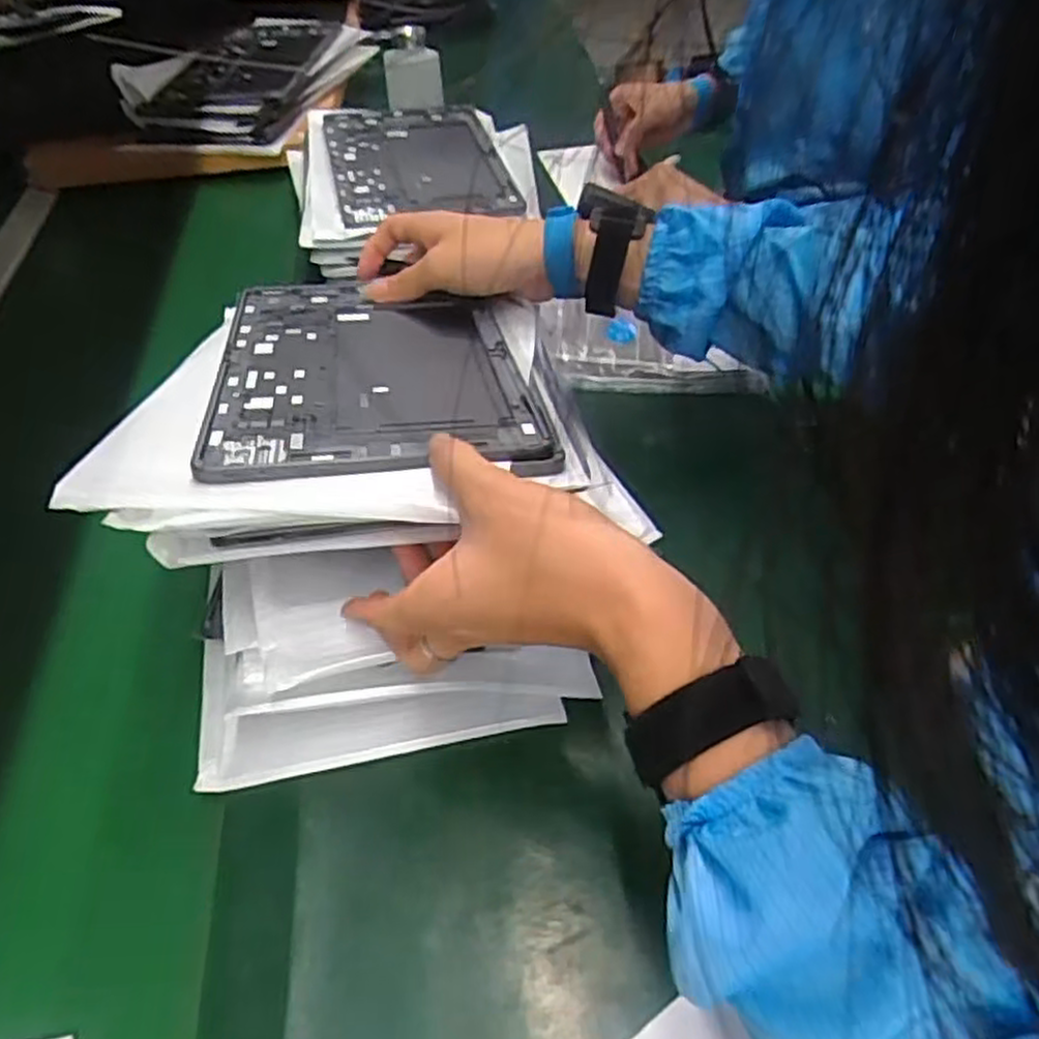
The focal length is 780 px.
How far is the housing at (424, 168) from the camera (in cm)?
70.8
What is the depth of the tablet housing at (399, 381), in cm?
45.5
